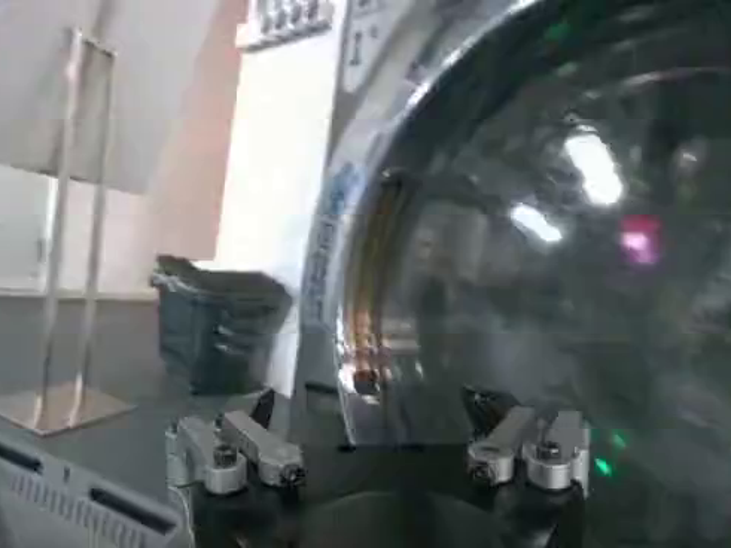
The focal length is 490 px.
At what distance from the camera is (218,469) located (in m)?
0.119

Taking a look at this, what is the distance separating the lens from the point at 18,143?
3.568 feet

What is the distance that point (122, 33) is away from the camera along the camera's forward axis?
4.050 feet

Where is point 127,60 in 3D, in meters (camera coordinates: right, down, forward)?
(-0.619, -0.554, 1.262)

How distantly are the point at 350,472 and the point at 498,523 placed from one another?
0.039 metres

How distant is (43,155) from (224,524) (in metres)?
1.307

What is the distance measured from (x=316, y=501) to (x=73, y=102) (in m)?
1.323

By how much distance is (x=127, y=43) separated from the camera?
125.1cm

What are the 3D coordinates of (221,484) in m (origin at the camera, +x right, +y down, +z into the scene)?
(-0.036, 0.052, 0.119)

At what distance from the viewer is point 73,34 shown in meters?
1.135

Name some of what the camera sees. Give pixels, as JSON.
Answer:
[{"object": "chrome ring", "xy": [366, 298]}]

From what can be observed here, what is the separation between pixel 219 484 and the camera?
11.9 centimetres

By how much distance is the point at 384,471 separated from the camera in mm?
132

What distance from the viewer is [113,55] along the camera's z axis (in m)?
1.233
